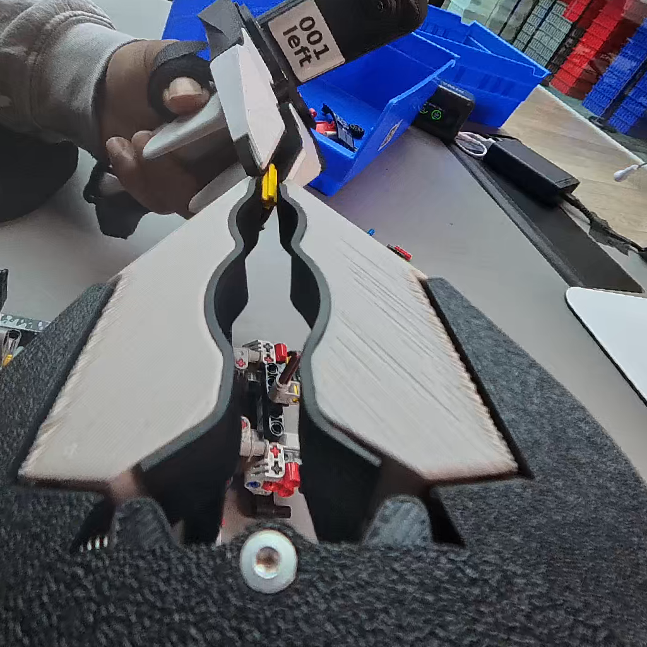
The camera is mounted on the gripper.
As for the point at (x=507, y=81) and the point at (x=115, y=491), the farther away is the point at (x=507, y=81).
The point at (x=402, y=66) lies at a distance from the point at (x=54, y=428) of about 641 mm.
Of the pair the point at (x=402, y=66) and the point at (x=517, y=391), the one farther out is the point at (x=402, y=66).
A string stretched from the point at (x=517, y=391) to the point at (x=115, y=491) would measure 57 mm.
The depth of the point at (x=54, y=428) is 69 mm.
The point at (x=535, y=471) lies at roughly 72 mm from the camera.
